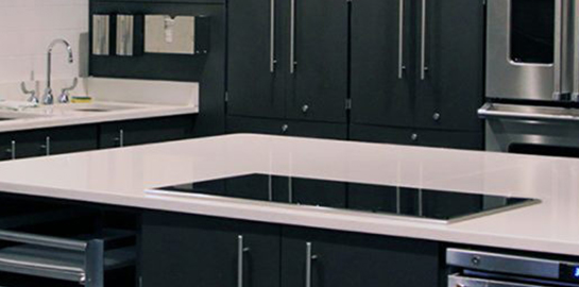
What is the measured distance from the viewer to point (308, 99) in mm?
6431

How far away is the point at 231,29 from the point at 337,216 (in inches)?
133

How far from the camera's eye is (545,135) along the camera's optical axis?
5.83 m

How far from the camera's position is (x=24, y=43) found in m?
6.74

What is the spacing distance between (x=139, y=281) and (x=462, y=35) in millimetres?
2675

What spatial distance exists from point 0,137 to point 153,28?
130 centimetres

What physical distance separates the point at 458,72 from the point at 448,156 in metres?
1.62

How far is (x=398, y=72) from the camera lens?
6.18 meters

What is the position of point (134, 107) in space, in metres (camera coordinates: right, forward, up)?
(-0.70, 6.68, 0.16)

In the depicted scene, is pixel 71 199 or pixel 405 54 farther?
pixel 405 54

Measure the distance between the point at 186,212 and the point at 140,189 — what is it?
0.59 feet

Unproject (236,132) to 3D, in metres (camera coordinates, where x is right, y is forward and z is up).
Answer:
(-0.24, 6.72, 0.05)

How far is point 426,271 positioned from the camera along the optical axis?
3259mm

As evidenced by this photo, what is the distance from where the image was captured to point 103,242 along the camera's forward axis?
3.74 meters

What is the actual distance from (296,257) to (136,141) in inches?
121

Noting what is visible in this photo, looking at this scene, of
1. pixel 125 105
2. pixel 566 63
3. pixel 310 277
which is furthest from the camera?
pixel 125 105

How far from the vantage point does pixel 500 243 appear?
10.1ft

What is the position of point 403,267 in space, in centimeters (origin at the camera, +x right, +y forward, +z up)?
(25, 329, -27)

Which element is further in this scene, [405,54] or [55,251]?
[405,54]

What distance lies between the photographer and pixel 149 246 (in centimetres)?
364

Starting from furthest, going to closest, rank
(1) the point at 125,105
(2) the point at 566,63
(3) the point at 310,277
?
(1) the point at 125,105 → (2) the point at 566,63 → (3) the point at 310,277

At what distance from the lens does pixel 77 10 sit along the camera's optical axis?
7021 mm

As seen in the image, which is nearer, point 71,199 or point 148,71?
point 71,199
